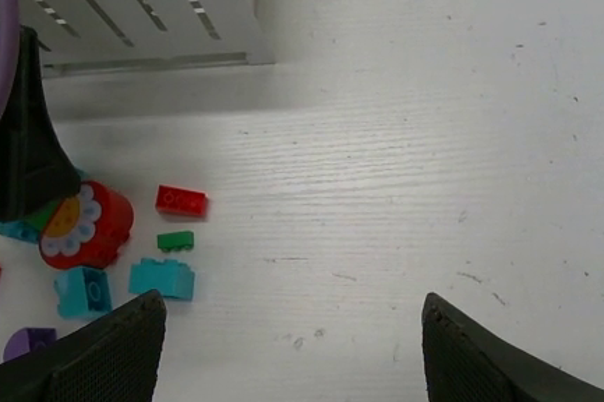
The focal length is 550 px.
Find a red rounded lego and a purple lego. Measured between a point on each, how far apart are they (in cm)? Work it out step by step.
Red rounded lego: pixel (85, 233), depth ≈ 36.0 cm
Purple lego: pixel (21, 341), depth ≈ 35.5 cm
Gap in the image plane ≈ 8.1 cm
Depth gap = 36.0 - 35.5 = 0.5 cm
Total distance = √(gap in the image plane² + depth gap²) = √(8.1² + 0.5²) = 8.1 cm
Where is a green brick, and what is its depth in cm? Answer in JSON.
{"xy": [169, 240], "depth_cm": 37.7}
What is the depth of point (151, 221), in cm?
38.8
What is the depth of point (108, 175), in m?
0.40
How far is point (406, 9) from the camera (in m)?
0.39
